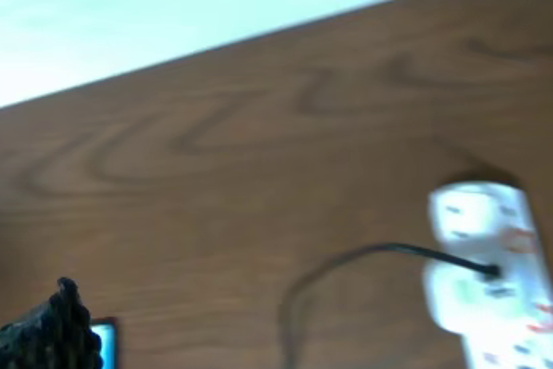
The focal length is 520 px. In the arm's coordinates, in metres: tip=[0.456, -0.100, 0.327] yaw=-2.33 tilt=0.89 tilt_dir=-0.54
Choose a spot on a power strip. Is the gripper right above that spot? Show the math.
Power strip: at (503, 312)
Going straight down, the gripper lands at: (446, 356)
Gap right in the picture: about 0.043 m
Gap up in the picture: about 0.026 m
Picture right, in the arm's axes = (cos(yaw), sin(yaw)) = (cos(-2.33), sin(-2.33)) = (-0.688, -0.725)
Picture up, in the arm's axes = (-sin(yaw), cos(yaw)) = (0.725, -0.688)
Move = gap right * picture right + gap up * picture up = 0.043 * (-0.688, -0.725) + 0.026 * (0.725, -0.688) = (-0.011, -0.049) m
New position = tip + move = (0.456, -0.100) + (-0.011, -0.049) = (0.445, -0.149) m
Length of the move = sqrt((-0.011)^2 + (-0.049)^2) = 0.050 m
Lined up (within 0.02 m)? 0.050 >= 0.02, so no
